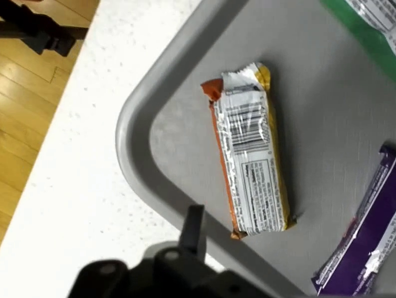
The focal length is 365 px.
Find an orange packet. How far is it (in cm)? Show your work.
Location: (251, 155)
Opposite edges: (234, 71), (266, 231)
Apparent size = √((266 - 234)² + (231 - 71)²) = 163 px
Actual size ≈ 11.4 cm
Distance from the camera = focal length × actual size / apparent size = 365 × 11.4 / 163 = 25.5 cm
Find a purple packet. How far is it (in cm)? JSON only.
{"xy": [371, 226], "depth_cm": 26.0}
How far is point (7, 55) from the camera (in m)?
1.12
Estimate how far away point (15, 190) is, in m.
1.29
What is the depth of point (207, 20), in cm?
22.7
